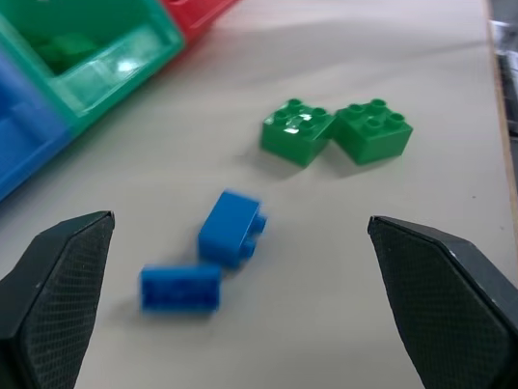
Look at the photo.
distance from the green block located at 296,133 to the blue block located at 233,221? It's about 0.074 meters.
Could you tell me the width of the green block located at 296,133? About 0.037 meters.
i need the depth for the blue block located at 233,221 The blue block located at 233,221 sits about 0.165 meters away.
